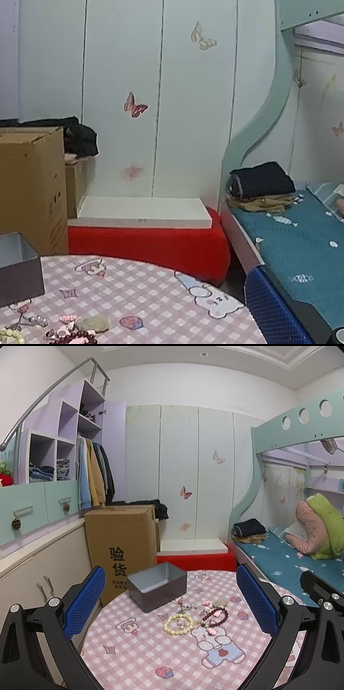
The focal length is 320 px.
quick q: the spot at 75,95 under 3 m from the cam? Yes.
For this image, determine the depth of the spot at 98,5. Tell me briefly. I'd say 1.48 m.
what's the real distance the spot at 331,203 to the red bench @ 148,242
Tell me briefly. Looks like 1.02 m.
What's the 3D distance the spot at 187,222 to the spot at 297,42? Tell me briefly. Straight line: 1.16 m.
How far is the spot at 248,178 to the spot at 98,5? Tell me briefly. Roughly 1.17 m.
Estimate the distance that separates the spot at 75,95 and the spot at 81,76. Tell me briefly. Just about 0.10 m.
If I'm looking through this camera, how far away is the spot at 248,178? Tell me briefly. 1.57 m from the camera.
